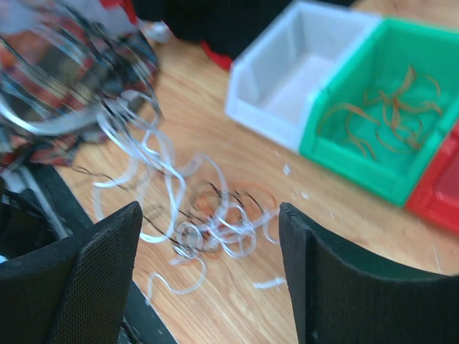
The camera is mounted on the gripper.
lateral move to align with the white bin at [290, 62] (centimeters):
right: 10.4
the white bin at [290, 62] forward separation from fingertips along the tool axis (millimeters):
336
